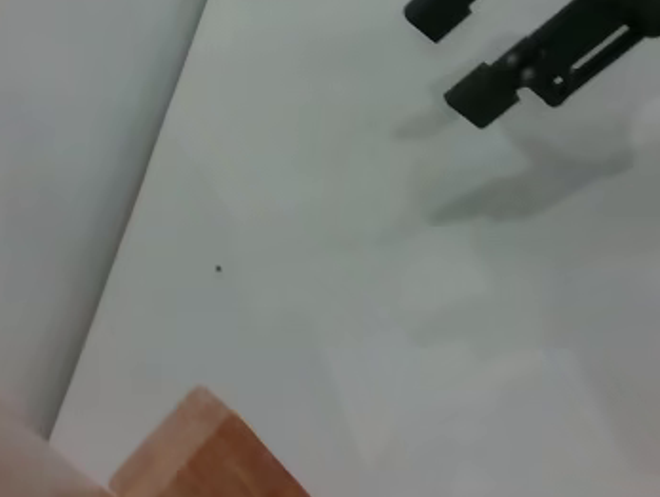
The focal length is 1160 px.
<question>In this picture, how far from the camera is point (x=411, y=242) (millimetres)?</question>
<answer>approximately 465 mm</answer>
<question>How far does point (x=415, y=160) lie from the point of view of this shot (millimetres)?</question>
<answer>approximately 489 mm</answer>
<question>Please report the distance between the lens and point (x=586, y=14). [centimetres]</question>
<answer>approximately 36.1 cm</answer>
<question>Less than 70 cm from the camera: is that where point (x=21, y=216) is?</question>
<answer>yes</answer>
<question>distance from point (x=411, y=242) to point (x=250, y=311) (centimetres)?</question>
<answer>approximately 7.2 cm</answer>
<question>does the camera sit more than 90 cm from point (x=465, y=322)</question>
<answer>no</answer>
